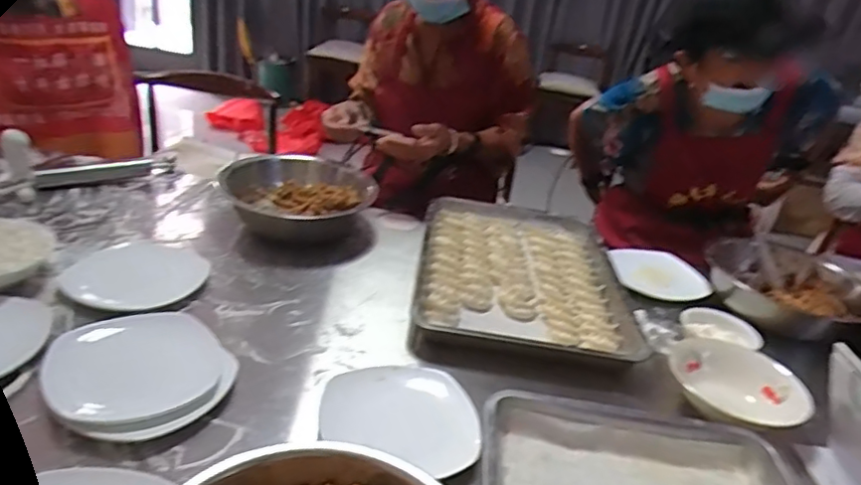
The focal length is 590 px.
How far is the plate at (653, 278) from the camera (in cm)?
110.8
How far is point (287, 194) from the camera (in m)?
1.100
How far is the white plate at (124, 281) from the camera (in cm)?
89.7
